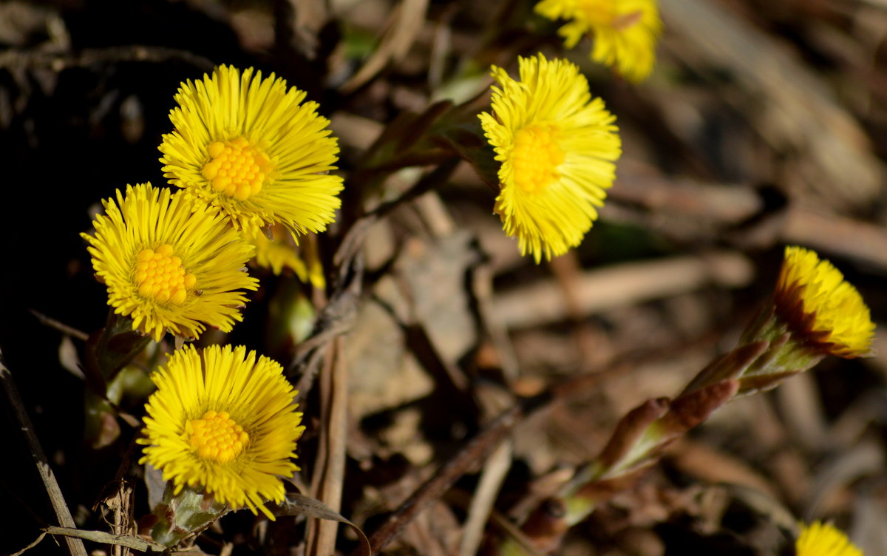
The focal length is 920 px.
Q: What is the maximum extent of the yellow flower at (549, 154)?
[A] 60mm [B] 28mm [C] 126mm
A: [B] 28mm
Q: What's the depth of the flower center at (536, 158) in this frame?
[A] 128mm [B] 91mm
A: [A] 128mm
